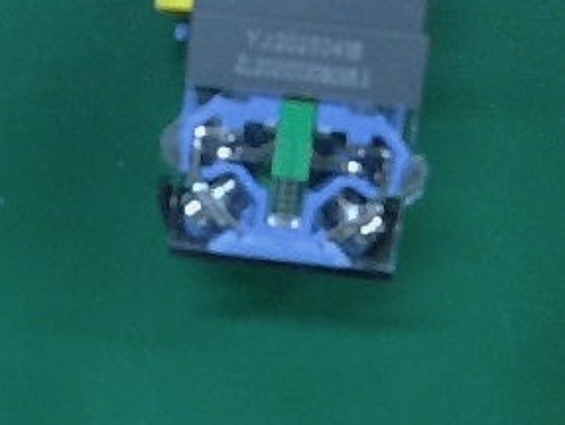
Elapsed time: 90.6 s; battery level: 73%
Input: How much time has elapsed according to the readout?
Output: 90.6 s
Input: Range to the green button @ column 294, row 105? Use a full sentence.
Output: The range from the camera to the green button @ column 294, row 105 is 12.5cm.
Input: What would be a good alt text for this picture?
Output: A slightly blurry grey and blue electrical component with metal screws and a green piece in the middle, on a green surface.
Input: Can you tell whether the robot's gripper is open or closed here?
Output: No, no gripper is visible
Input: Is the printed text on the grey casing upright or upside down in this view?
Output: Upside down
